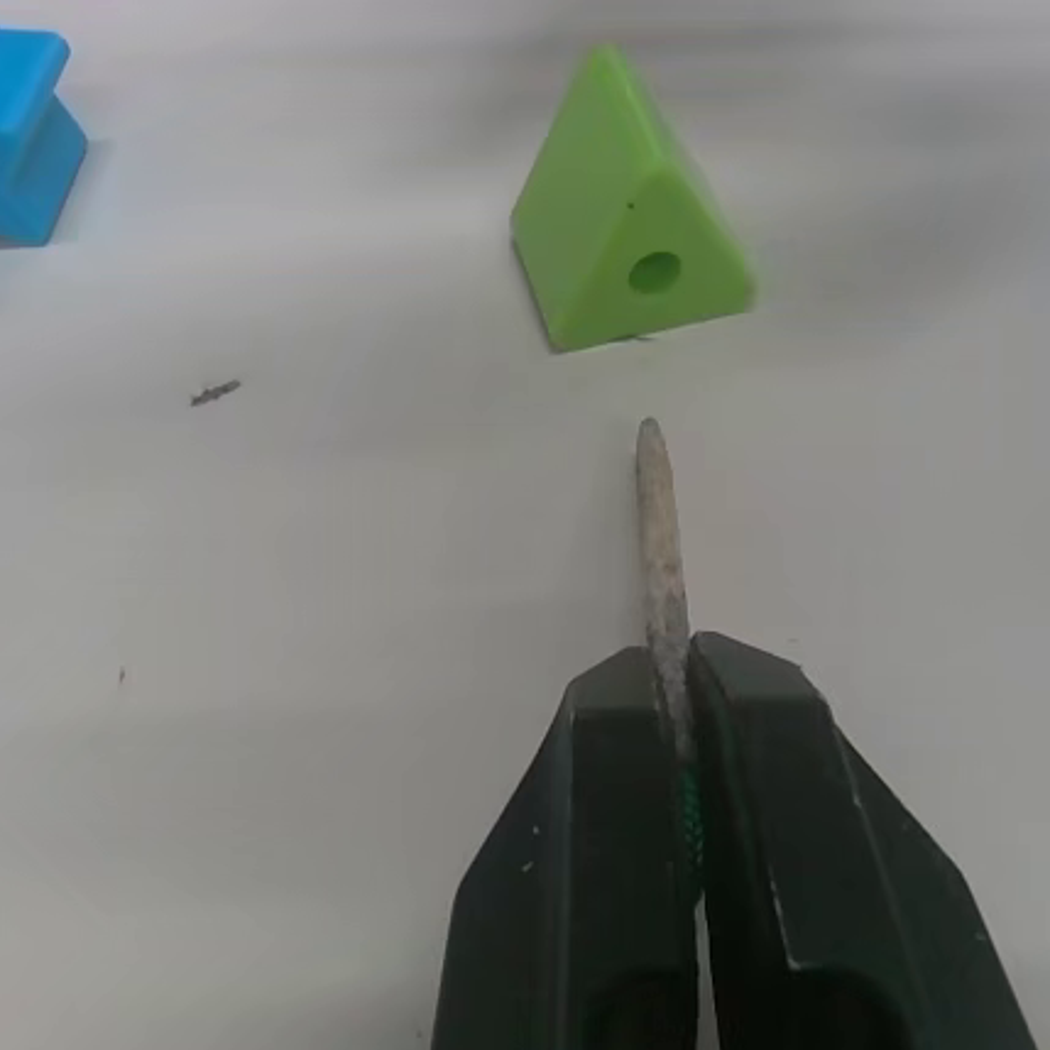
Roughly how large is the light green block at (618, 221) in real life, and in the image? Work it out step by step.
Real size ≈ 3.7 cm
Edges: (569, 86), (658, 332)
Size in the image = sqrt((658 - 569)^2 + (332 - 86)^2) = 262 px
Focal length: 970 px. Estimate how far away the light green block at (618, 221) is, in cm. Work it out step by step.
Depth = focal length * real size / size in the image = 970 * 3.7 / 262 = 13.7 cm
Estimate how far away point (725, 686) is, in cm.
8.2
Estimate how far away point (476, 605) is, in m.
0.117
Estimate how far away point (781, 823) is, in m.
0.068
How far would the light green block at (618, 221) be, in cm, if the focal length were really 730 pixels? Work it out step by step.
Depth = focal length * real size / size in the image = 730 * 3.7 / 262 = 10.3 cm
